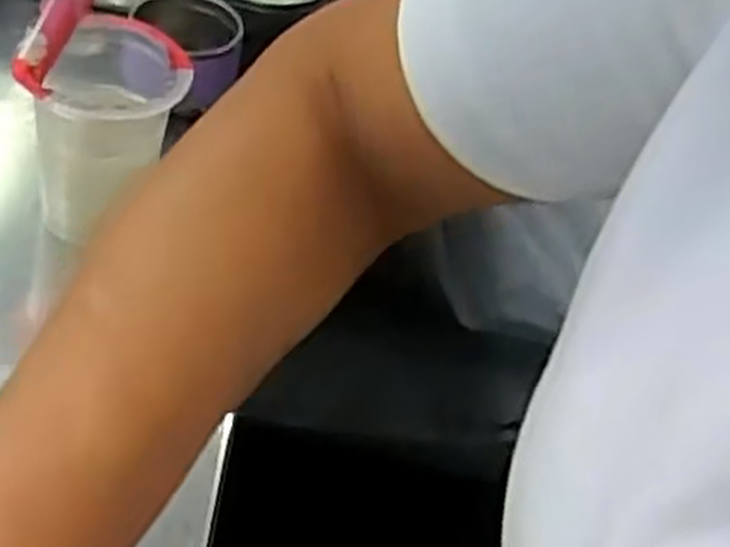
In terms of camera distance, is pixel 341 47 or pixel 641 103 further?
pixel 341 47

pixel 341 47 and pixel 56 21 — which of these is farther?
pixel 56 21

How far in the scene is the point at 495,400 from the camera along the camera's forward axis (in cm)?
131.7

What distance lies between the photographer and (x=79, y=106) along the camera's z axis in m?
0.466

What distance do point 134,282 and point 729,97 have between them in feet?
0.498

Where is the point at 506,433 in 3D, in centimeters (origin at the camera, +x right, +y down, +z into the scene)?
(16.6, 19.0, 134.0)

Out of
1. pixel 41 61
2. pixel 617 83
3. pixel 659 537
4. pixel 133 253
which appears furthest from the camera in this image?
pixel 41 61

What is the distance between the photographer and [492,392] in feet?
4.303

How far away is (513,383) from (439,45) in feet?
3.548

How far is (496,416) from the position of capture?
132.2 centimetres

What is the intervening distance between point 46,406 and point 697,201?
5.91 inches

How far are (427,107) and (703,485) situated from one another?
11.5cm

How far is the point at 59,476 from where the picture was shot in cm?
23.4

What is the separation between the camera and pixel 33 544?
0.227 m

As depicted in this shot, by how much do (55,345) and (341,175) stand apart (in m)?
0.094

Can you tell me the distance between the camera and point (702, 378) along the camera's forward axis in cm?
20.4

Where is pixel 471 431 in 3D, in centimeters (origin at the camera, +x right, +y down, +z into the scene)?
(12.2, 18.5, 131.1)

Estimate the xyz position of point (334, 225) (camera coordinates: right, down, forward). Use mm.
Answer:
(-9, -14, 303)

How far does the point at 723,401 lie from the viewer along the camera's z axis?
198mm

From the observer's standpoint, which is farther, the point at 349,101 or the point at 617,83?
the point at 349,101

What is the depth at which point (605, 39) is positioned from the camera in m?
0.245

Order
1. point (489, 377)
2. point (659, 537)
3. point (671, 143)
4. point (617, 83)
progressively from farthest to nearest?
point (489, 377) > point (617, 83) > point (671, 143) > point (659, 537)

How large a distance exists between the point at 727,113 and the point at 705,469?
2.64 inches
